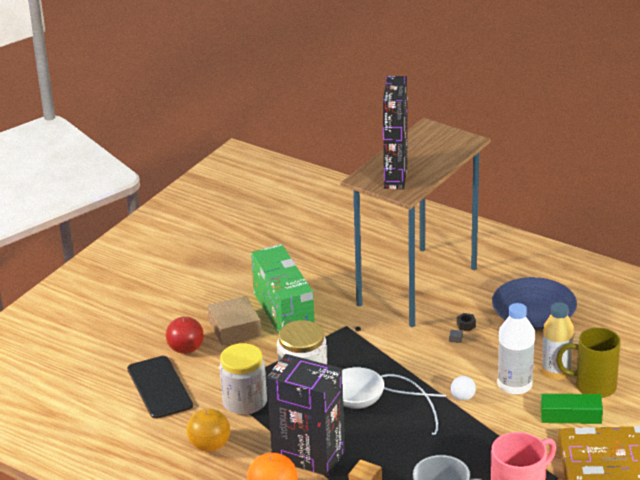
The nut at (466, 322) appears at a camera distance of 3.1 metres.
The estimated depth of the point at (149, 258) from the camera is 3.4 metres.
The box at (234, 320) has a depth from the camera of 3.1 metres.
